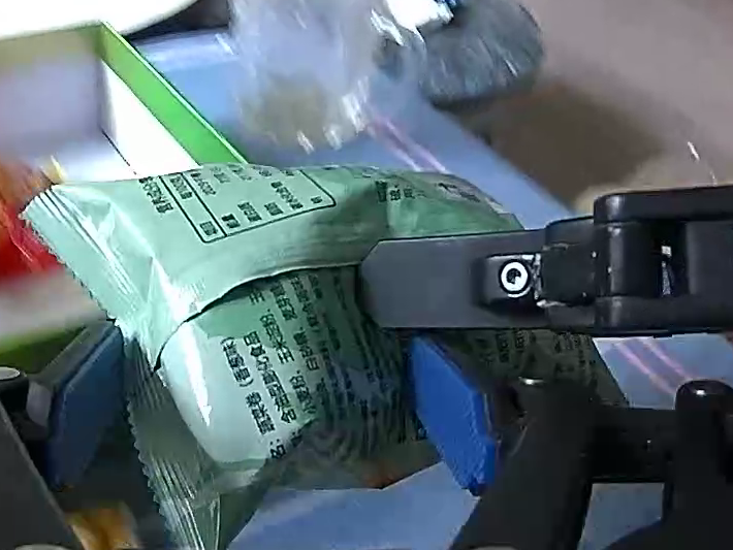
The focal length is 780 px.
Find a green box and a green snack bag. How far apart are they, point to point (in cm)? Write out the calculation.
Green box: at (76, 99), depth ≈ 39.1 cm
Green snack bag: at (260, 383), depth ≈ 12.5 cm
Difference in the image plane ≈ 11.7 cm
Depth difference = 39.1 − 12.5 = 26.6 cm
Distance = √(difference in the image plane² + depth difference²) = √(11.7² + 26.6²) = 29.1 cm
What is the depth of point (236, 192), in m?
0.151
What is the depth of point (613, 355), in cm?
29.4
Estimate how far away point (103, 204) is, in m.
0.149
